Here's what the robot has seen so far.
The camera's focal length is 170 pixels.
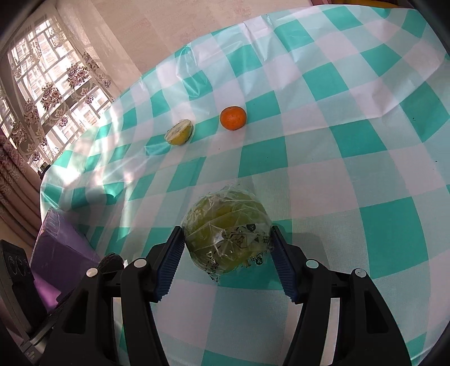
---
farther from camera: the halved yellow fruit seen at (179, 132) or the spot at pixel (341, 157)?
The halved yellow fruit seen at (179, 132)
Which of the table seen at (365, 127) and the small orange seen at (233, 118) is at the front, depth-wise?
The table
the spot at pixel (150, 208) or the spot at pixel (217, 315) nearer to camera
The spot at pixel (217, 315)
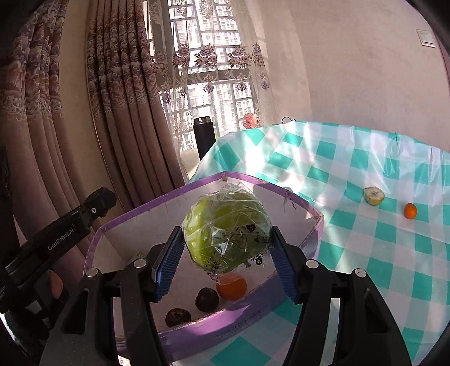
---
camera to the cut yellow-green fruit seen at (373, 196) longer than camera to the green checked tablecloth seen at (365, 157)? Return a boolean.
False
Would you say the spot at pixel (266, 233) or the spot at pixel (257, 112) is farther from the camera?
The spot at pixel (257, 112)
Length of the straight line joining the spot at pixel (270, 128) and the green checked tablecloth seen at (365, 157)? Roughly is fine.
31 cm
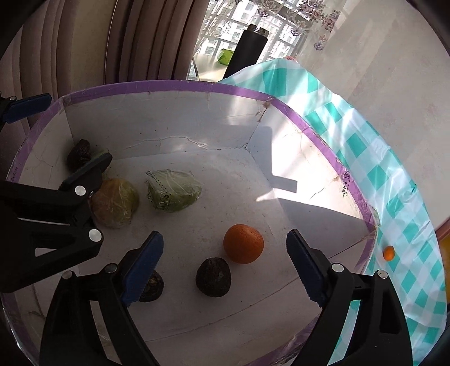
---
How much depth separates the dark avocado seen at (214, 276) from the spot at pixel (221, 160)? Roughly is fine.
14 cm
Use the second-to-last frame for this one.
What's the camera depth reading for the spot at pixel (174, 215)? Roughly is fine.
36 cm
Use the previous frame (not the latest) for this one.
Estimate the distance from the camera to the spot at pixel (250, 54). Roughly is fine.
94 cm
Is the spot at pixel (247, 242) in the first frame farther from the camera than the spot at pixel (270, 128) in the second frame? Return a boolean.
False
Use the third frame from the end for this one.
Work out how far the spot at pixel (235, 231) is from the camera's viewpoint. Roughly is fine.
9 cm
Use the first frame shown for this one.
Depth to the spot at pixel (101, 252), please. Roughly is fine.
24 cm
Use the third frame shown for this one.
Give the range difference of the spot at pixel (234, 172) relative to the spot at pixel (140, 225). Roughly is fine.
10 cm
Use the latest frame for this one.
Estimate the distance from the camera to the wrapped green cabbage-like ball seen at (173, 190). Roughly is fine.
17 cm
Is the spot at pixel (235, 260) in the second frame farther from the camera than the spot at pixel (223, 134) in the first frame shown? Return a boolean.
False
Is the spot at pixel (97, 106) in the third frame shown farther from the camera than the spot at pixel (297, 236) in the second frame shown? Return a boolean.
False
